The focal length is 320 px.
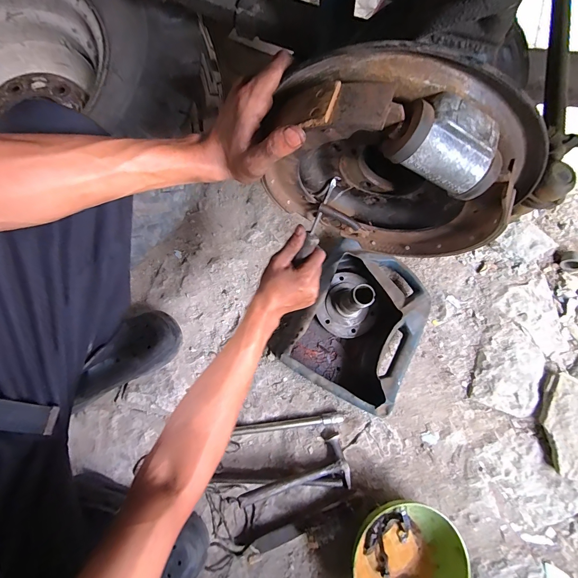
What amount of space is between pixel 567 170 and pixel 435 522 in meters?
0.59

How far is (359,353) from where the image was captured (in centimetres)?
66.1

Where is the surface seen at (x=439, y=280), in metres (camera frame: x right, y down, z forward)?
(0.340, -0.020, 0.715)

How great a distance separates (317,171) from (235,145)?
0.391 feet

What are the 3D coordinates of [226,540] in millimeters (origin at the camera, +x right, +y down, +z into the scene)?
(-112, 452, 567)

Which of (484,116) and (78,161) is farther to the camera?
(78,161)

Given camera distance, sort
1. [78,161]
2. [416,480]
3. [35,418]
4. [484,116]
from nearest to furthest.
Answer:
[484,116] → [78,161] → [35,418] → [416,480]

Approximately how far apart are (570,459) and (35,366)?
898 millimetres

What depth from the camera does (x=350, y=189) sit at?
39.3 centimetres

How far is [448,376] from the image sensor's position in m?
0.67

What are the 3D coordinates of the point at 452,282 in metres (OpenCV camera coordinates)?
(0.369, -0.014, 0.711)

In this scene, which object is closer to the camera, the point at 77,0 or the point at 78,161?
the point at 78,161

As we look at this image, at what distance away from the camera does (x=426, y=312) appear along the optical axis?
0.63 metres

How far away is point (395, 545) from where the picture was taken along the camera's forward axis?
57.1 centimetres

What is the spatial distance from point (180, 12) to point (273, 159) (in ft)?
1.70

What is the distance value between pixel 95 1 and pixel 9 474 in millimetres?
768

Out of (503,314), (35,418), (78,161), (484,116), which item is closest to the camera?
(484,116)

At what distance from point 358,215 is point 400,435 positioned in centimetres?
46.1

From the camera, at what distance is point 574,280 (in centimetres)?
73.2

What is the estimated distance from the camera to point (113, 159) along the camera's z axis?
0.28 meters

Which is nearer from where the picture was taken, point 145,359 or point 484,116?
point 484,116

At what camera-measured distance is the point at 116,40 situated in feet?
1.80

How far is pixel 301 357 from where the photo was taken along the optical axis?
64.8cm
